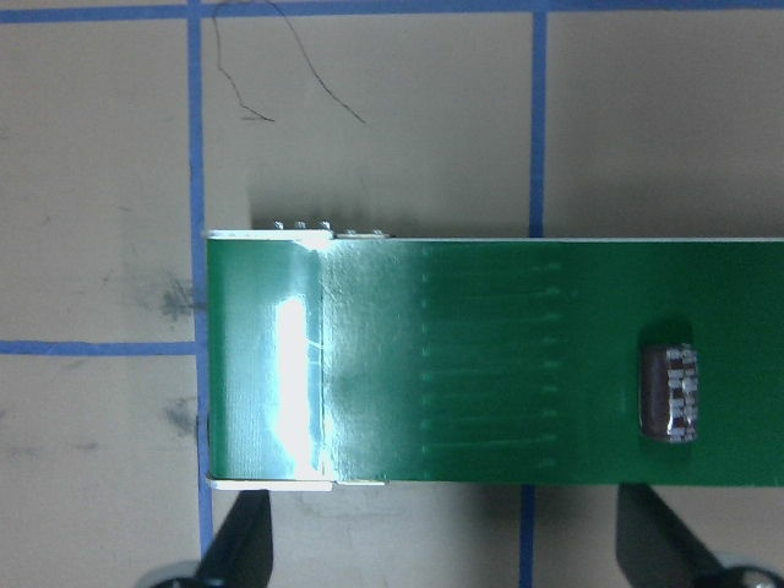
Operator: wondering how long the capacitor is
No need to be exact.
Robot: 2 inches
